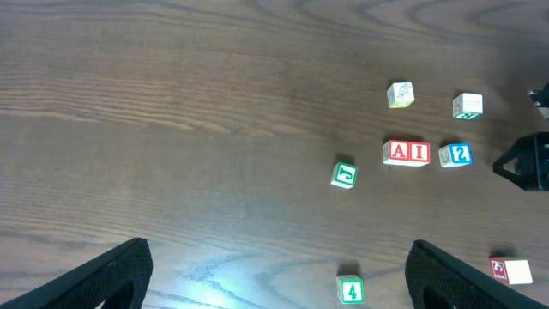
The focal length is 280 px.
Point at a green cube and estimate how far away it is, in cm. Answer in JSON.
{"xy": [346, 171], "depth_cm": 40.3}
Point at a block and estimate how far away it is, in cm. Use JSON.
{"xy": [349, 282], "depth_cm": 37.1}
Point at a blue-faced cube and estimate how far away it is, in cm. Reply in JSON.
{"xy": [455, 154], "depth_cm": 40.6}
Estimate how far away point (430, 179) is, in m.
0.428
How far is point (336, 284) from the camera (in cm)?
39.9
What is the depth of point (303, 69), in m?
0.474
